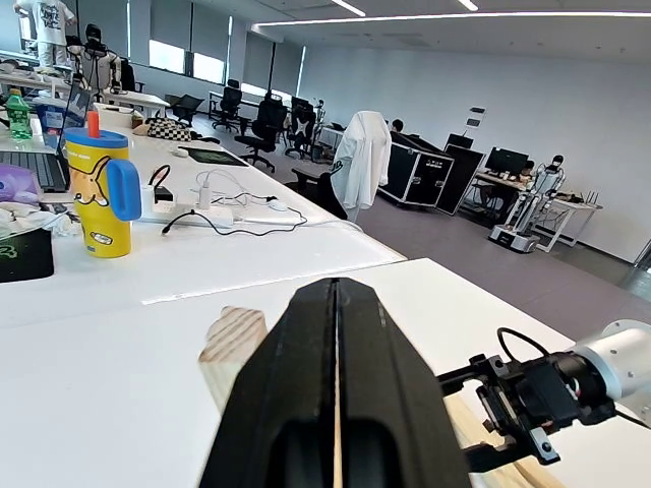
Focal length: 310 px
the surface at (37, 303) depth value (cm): 42.3
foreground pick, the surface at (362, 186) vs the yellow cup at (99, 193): yellow cup at (99, 193)
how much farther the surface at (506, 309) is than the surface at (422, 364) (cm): 66.8
